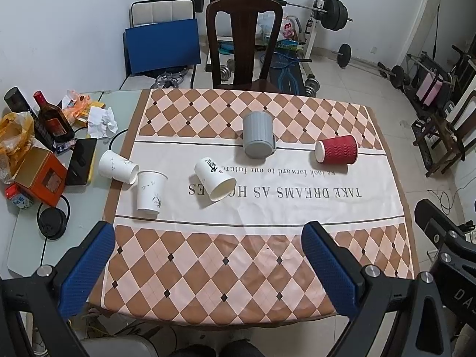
Horizontal move in the image needed to bring the red ribbed cup at (339, 150) to the grey mug: left.
Horizontal move in the image needed to bring the white paper cup at (218, 183) to the red ribbed cup at (339, 150): right.
